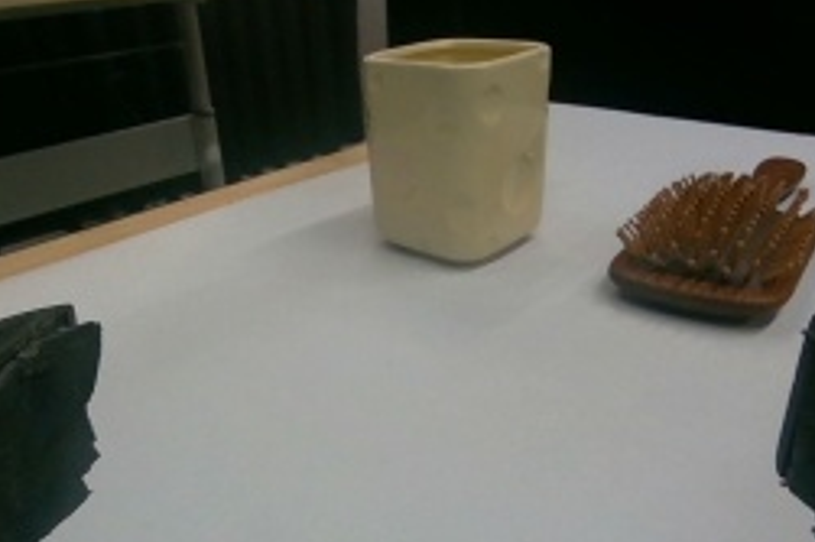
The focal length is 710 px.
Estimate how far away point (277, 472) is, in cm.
25.2
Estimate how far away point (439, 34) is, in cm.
157.0
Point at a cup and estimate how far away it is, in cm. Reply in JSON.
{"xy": [456, 92], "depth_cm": 34.7}
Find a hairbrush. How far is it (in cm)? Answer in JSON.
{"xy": [719, 238], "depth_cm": 33.2}
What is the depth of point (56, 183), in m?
1.713
